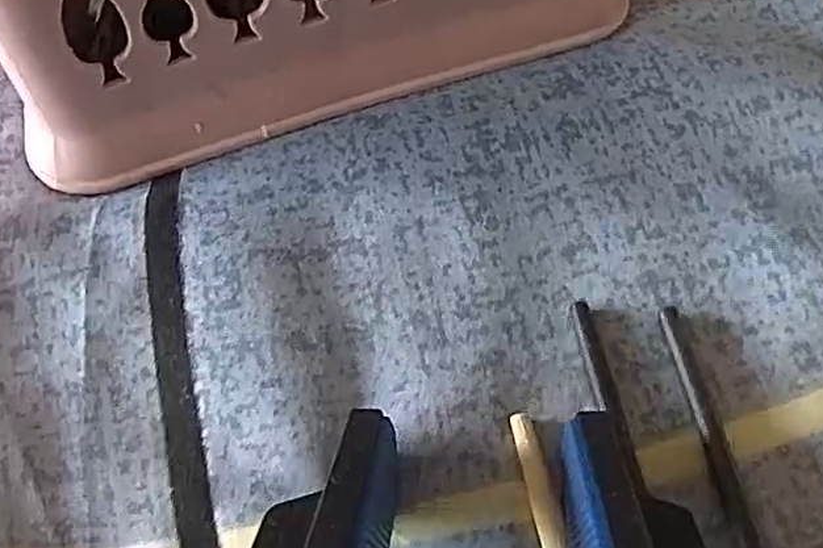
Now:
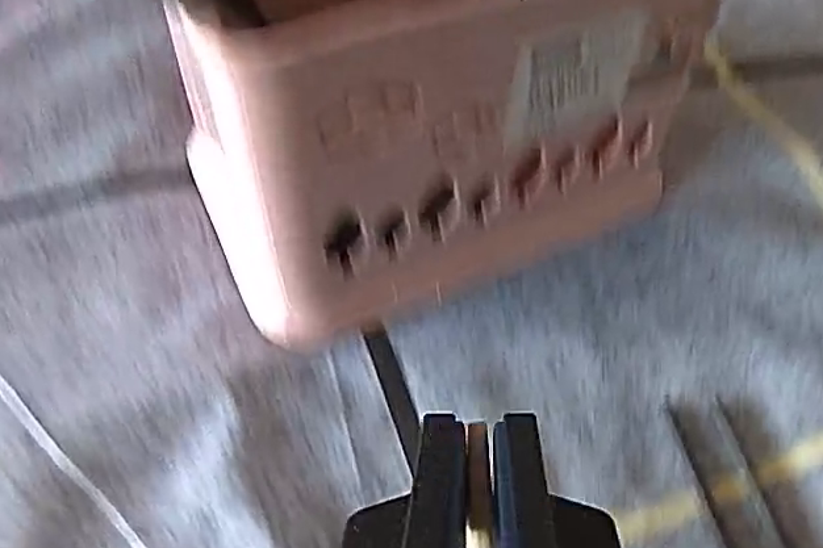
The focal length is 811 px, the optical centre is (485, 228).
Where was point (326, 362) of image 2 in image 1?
[90, 212]
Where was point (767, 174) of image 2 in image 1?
[783, 5]
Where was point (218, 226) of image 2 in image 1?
hidden
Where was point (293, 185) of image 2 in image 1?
out of view
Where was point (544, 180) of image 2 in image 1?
out of view
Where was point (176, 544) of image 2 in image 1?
out of view
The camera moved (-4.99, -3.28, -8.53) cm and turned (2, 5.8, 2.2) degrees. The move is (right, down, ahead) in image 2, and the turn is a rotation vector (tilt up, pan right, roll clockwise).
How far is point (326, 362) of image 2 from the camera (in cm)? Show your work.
In image 1: (90, 212)
Lens distortion: too large to triangulate
Estimated depth ≈ 22.7 cm
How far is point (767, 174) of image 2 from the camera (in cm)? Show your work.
In image 1: (783, 5)
Lens distortion: too large to triangulate
Estimated depth ≈ 28.8 cm
